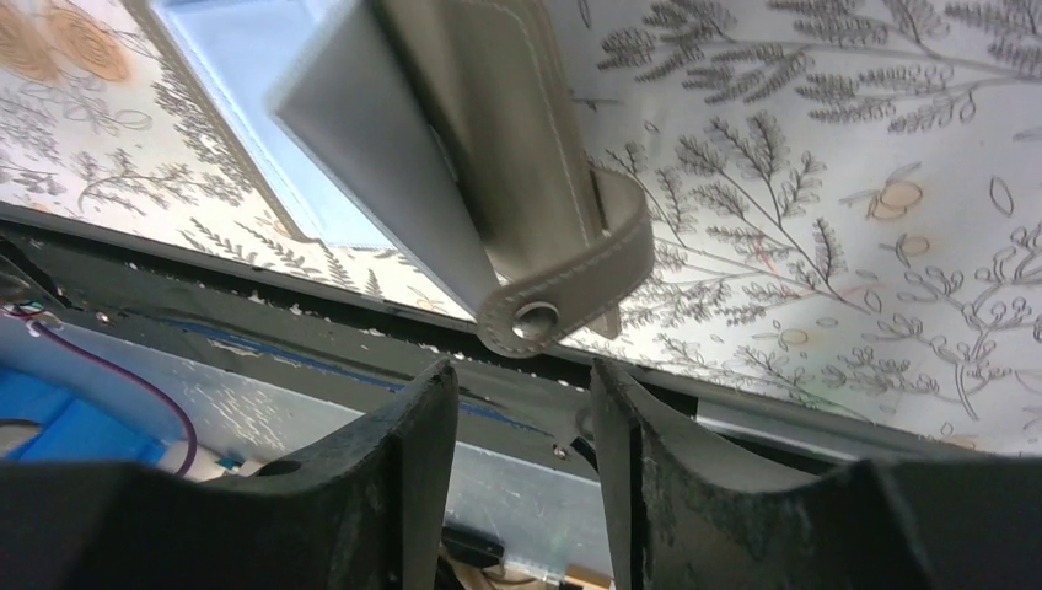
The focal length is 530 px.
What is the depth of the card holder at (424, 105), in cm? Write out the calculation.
True span: about 5.1 cm
Edge pixels: (400, 244), (567, 88)
Span in pixels = sqrt((567 - 400)^2 + (244 - 88)^2) = 229 px
Distance from the camera = focal length * true span / span in pixels = 530 * 5.1 / 229 = 11.8 cm
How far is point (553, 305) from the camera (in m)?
0.107
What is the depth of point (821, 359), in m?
0.202
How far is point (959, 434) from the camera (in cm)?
21.3
